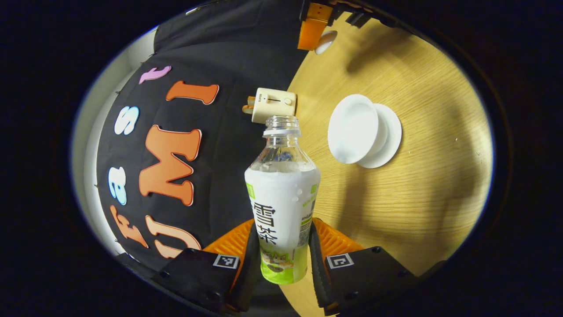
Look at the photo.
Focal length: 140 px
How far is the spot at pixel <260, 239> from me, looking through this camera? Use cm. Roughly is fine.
~10 centimetres
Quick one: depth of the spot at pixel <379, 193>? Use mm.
~130 millimetres
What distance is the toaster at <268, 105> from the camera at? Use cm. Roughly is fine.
~51 centimetres
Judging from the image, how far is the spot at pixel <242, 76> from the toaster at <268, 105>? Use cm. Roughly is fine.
~33 centimetres
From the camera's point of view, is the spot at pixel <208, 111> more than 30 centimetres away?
Yes
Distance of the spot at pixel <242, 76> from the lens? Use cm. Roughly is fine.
~61 centimetres
